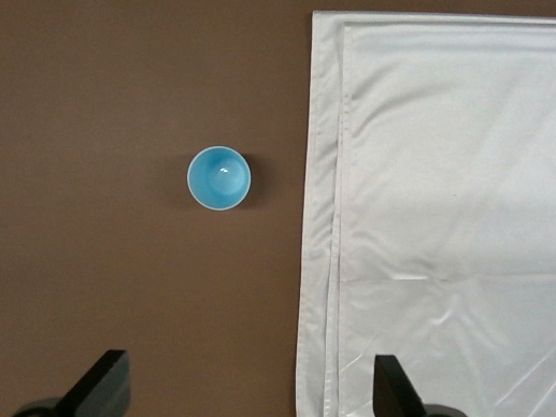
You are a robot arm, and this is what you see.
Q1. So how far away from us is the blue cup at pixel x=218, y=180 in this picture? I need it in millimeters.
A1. Roughly 580 mm from the viewpoint.

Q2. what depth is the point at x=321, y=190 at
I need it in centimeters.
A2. Somewhere near 58.6 cm.

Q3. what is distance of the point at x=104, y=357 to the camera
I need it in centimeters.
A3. 14.2 cm.

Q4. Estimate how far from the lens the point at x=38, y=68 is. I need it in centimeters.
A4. It's 56.6 cm away.

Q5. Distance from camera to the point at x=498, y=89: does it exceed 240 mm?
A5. Yep

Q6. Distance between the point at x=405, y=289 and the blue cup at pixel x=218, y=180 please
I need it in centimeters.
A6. roughly 31.1 cm

